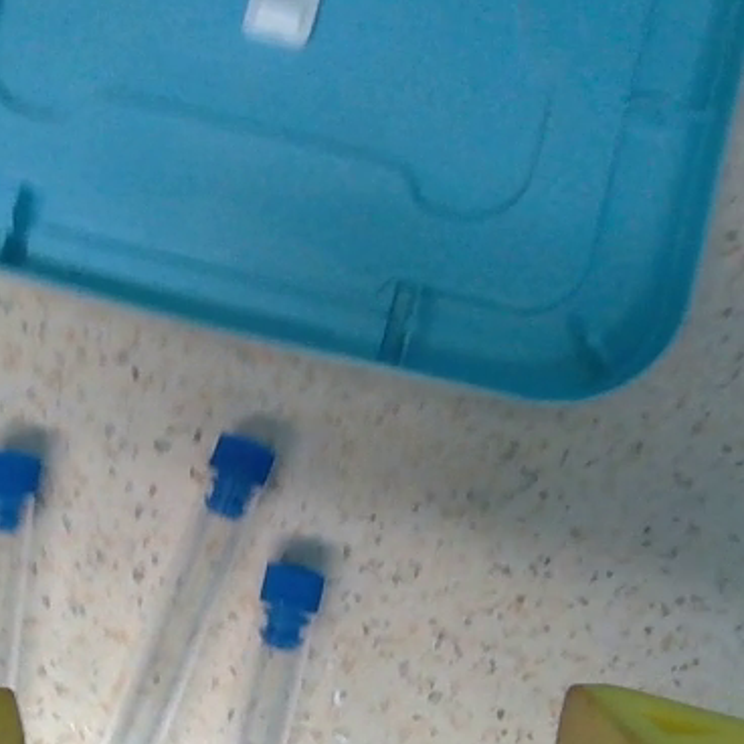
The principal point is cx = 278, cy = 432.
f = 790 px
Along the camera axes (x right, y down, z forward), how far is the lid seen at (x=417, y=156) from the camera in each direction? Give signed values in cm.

(3.8, -7.5, 21.6)

